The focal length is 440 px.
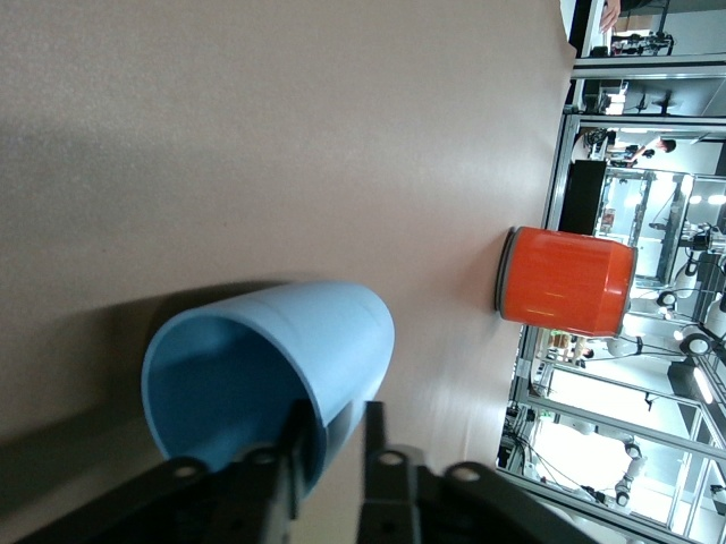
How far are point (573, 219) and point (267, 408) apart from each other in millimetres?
1629

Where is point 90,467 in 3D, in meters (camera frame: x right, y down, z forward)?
(-0.097, 0.067, 0.153)

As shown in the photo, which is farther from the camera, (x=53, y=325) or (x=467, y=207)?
(x=467, y=207)

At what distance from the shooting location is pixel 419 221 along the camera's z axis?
387mm

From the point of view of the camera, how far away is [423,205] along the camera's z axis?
392 millimetres

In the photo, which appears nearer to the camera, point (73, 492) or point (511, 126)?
point (73, 492)

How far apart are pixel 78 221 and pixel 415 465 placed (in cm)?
12.5

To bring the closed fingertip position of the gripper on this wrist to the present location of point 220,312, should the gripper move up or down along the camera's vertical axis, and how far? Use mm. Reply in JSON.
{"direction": "up", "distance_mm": 51}

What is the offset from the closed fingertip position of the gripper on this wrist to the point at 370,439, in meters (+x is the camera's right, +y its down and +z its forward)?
(0.011, -0.013, -0.030)

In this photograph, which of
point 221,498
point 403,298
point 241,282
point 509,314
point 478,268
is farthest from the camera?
point 509,314

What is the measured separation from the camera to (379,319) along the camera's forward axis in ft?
0.686

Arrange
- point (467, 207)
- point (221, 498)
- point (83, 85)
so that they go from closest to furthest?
point (221, 498), point (83, 85), point (467, 207)

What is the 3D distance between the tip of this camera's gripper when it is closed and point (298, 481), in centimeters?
2.7

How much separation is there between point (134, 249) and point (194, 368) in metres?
0.053

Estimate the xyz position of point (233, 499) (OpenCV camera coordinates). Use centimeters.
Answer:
(-3.0, 5.0, 9.8)

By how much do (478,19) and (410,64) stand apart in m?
0.170

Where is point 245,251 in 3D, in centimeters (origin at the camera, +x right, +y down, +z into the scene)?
(-5.6, -1.2, 20.2)

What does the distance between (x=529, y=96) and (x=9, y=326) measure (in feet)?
2.462

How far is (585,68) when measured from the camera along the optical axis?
98.1cm

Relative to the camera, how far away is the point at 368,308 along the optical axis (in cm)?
20.4

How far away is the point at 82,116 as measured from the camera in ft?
0.430

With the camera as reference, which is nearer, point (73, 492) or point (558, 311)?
point (73, 492)

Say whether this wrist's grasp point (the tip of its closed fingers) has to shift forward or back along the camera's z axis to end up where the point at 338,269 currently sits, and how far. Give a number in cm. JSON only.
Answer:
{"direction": "forward", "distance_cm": 11.5}

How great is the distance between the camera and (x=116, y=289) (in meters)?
0.150

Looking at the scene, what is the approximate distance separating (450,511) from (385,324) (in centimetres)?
11.3

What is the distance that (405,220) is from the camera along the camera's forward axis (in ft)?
1.183

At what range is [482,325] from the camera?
2.384 ft
